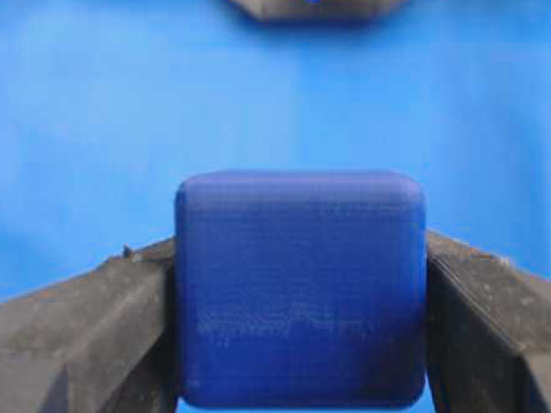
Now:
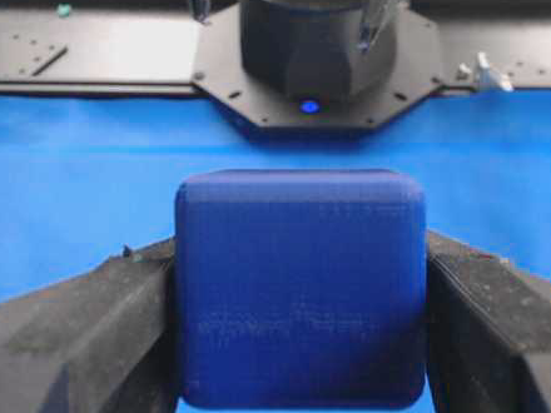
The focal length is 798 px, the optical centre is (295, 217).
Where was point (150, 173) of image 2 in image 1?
[145, 67]
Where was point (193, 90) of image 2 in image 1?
out of view
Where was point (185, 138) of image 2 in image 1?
[180, 28]
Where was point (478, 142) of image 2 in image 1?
[491, 29]
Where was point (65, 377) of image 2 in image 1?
on the gripper
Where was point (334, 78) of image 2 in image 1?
out of view
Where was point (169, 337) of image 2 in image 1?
on the gripper
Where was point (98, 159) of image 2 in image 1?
[89, 52]
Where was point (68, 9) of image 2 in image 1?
out of view
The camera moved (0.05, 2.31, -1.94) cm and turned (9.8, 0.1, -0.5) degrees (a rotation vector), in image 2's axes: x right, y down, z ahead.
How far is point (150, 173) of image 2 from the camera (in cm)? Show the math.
Match in image 1: (145, 67)
Lens distortion: small
With the camera's turn undone = (145, 67) rotated by (-9.8, -0.1, 0.5) degrees = (147, 204)
Parallax in y = 204 - 173 = 31 px
Pixels from centre = 204 - 217 = -13 px
Depth = (focal length * move down - pixels from centre * move ahead) / parallax = (798 * 2.31 - (-13) * (-1.94)) / 31 = (1843.38 - 25.22) / 31 = 1818.16 / 31 = 58.7 cm
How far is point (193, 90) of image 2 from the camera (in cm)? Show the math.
Match in image 1: out of view, so can't triangulate
Depth ≈ 62.6 cm
